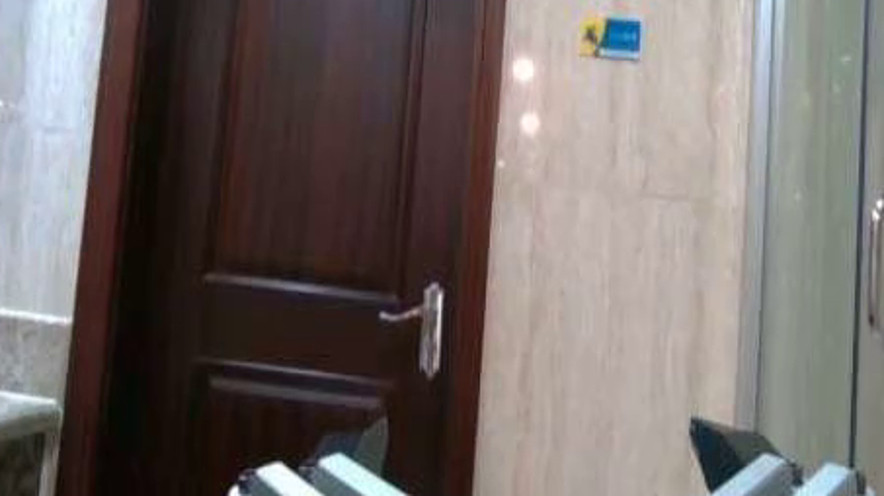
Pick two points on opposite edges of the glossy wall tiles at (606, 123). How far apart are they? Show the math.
True size ≈ 46.4 cm
Opposite edges: (503, 117), (746, 133)
Size in pixels = √((746 - 503)² + (133 - 117)²) = 244 px
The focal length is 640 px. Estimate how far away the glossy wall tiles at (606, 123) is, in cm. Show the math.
Depth = focal length · true size / size in pixels = 640 · 46.4 / 244 = 121.7 cm
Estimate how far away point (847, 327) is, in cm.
92.3
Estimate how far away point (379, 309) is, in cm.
130.8
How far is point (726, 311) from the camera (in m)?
1.184
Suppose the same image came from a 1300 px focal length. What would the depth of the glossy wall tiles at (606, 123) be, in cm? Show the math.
Depth = focal length · true size / size in pixels = 1300 · 46.4 / 244 = 247.2 cm
